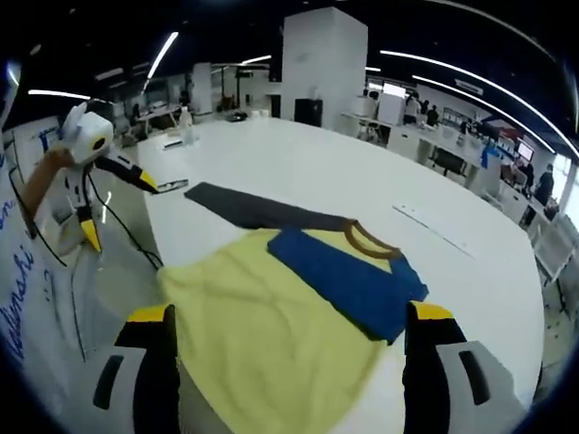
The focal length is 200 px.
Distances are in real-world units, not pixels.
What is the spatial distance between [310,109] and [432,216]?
249.1cm

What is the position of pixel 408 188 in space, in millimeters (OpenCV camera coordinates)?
(435, -105, 634)

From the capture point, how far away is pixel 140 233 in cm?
39.0

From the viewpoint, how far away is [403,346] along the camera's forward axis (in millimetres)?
218

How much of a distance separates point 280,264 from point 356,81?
3366mm

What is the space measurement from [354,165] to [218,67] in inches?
241.43

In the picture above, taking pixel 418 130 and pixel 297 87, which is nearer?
pixel 418 130

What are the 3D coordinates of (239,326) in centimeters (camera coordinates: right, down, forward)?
(-7.2, 15.7, 25.0)

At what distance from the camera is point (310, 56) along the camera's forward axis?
2286mm

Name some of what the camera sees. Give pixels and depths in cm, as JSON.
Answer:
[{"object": "yellow shirt", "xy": [275, 323], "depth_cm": 25.9}, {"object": "white table", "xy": [368, 182], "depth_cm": 64.4}, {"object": "grey strip", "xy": [255, 208], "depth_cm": 48.7}, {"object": "blue sleeve", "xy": [345, 281], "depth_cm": 32.0}, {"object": "thin strip", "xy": [434, 229], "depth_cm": 45.1}]

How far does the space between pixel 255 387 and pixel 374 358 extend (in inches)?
6.43

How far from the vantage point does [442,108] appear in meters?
4.101

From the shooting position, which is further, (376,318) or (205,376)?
(376,318)

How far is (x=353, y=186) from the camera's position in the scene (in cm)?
60.7

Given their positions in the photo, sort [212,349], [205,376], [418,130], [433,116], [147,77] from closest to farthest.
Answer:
[205,376] < [212,349] < [418,130] < [147,77] < [433,116]

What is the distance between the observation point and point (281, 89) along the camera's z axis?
2963mm

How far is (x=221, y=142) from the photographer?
960 mm

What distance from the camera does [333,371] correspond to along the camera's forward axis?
0.654 feet
